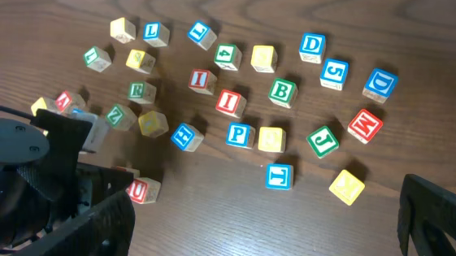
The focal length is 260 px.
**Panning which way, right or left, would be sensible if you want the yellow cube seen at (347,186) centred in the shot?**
Right.

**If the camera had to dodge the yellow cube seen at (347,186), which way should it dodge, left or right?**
Left.

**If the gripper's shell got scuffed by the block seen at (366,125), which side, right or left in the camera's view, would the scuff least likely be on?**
Left.

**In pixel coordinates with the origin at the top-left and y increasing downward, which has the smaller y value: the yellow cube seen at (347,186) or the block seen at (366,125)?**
The block.

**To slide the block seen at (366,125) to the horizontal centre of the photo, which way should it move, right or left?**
Left.

